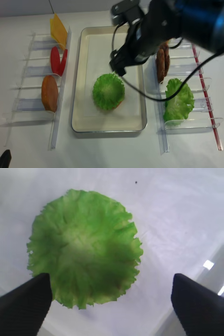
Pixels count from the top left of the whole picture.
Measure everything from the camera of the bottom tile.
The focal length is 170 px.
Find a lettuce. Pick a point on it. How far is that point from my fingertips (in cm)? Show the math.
Where the fingertips would meet: pixel (112, 294), depth ≈ 11.9 cm
Lettuce: pixel (84, 246), depth ≈ 16.9 cm
Ahead = object depth - fingertip depth = 16.9 - 11.9 = 5.0 cm
Right of the fingertips ≈ -2.8 cm
Down from the fingertips ≈ -3.3 cm
Distance = √(ahead² + right² + down²) = √(5.0² + (-2.8)² + (-3.3)²) = 6.6 cm
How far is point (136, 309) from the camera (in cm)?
19.0
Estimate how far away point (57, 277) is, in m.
0.169
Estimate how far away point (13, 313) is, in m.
0.079
